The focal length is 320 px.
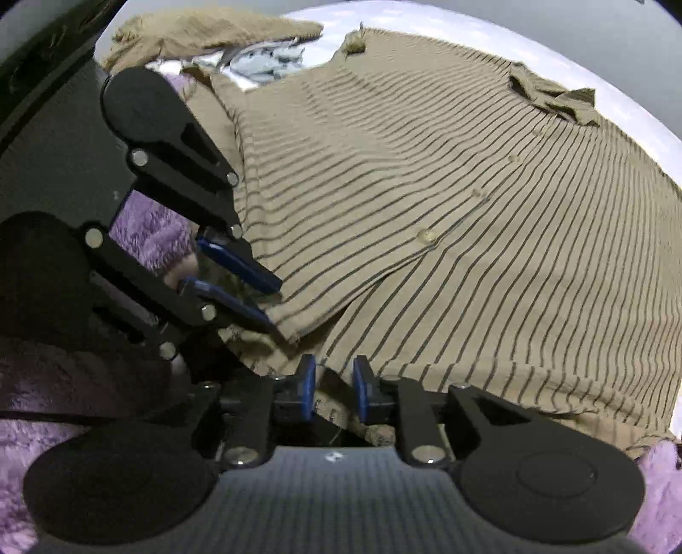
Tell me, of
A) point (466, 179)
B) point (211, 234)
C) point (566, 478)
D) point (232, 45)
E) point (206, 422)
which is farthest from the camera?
point (232, 45)

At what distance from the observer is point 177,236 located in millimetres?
164

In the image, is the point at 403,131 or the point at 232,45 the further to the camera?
the point at 232,45

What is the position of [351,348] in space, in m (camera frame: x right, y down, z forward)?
(0.006, 0.036, 0.176)

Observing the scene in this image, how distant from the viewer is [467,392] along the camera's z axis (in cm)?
8.3

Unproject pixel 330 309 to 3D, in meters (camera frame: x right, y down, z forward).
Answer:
(-0.006, 0.014, 0.181)

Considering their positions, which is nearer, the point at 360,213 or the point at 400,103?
the point at 360,213

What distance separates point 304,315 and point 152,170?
11.3cm

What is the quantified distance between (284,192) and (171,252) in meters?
0.10

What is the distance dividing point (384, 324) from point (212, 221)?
0.11 m

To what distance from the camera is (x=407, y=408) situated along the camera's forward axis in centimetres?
7.6

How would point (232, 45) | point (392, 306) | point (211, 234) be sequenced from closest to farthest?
point (211, 234) < point (392, 306) < point (232, 45)

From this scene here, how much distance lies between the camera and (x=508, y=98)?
344mm

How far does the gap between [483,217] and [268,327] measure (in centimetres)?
18.4

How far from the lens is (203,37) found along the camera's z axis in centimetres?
42.2

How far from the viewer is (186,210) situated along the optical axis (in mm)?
132

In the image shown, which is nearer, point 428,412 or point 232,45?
point 428,412

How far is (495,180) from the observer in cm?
25.6

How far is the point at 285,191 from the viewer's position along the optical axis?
224 millimetres

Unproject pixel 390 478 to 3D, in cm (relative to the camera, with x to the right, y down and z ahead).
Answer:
(0.9, 3.5, 4.9)

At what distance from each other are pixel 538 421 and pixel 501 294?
148 millimetres

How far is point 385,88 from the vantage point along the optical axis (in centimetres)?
34.4

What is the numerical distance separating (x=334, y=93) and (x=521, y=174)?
0.24 m
